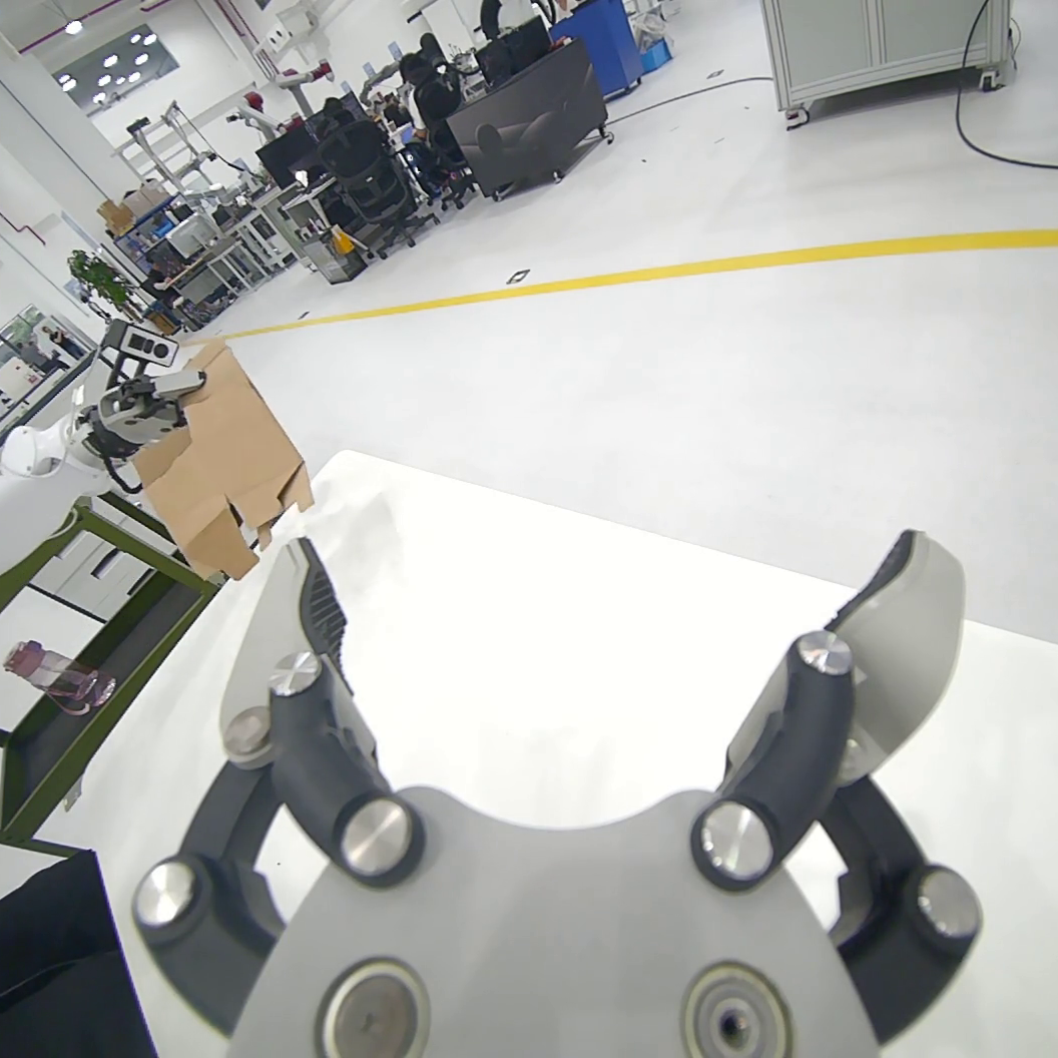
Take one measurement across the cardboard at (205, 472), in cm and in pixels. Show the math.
Actual size ≈ 15.9 cm
Edges: (154, 507), (279, 423)
Size in pixels = sqrt((279 - 154)^2 + (507 - 423)^2) = 151 px
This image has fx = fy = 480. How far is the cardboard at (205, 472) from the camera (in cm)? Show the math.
Distance from the camera = focal length * actual size / size in pixels = 480 * 15.9 / 151 = 50.5 cm
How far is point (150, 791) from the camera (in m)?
0.504
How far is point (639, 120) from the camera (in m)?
3.642
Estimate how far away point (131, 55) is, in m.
4.638
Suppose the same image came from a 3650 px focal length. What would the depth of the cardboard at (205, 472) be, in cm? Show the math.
Distance from the camera = focal length * actual size / size in pixels = 3650 * 15.9 / 151 = 384.3 cm
